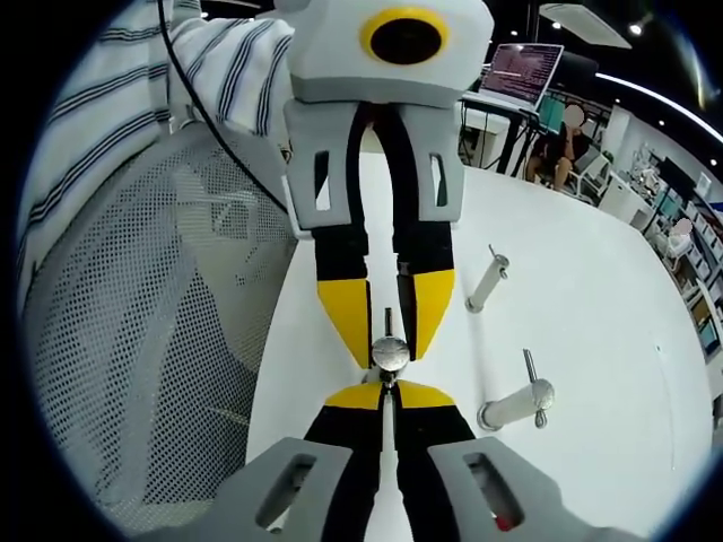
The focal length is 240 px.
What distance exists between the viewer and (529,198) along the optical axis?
41.2 centimetres

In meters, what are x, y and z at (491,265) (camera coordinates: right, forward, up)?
(0.093, 0.178, 0.009)

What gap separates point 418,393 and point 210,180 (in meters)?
0.232

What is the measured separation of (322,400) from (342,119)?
0.170 m

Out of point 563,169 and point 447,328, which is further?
point 563,169

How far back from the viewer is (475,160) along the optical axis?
6.119 ft

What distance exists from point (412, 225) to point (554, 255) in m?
0.313

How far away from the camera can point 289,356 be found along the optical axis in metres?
0.170

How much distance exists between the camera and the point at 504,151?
0.653 m

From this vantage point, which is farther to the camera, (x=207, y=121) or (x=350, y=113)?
(x=207, y=121)

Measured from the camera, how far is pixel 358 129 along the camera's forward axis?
98 mm

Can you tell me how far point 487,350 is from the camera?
0.186 metres

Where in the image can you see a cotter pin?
[388,324]

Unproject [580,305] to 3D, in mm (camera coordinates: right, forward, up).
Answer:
(265, 228, -37)

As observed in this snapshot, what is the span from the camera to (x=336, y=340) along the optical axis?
0.605ft

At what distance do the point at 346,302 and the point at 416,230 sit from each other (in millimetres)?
43

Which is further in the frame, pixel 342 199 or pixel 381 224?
pixel 381 224

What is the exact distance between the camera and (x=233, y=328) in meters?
0.181
